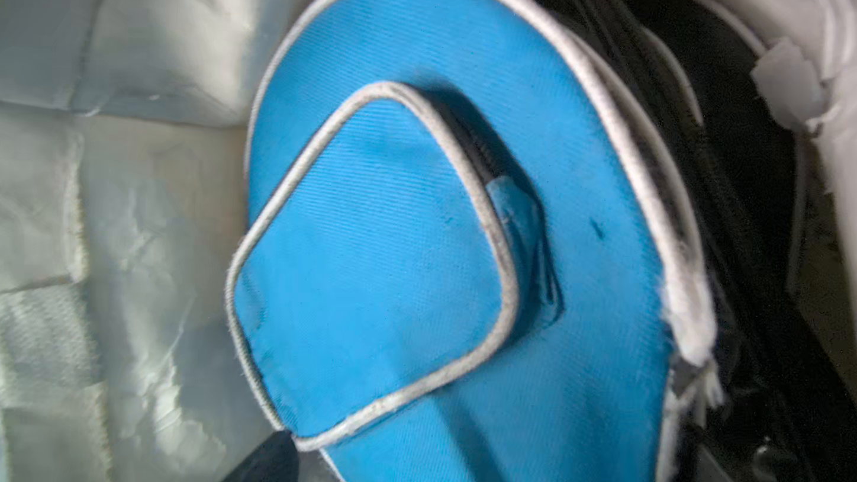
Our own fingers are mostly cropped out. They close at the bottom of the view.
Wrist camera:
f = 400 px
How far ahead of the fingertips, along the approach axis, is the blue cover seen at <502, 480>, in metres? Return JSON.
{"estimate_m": 0.006}
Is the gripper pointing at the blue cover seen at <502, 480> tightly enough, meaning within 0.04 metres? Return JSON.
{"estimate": true}
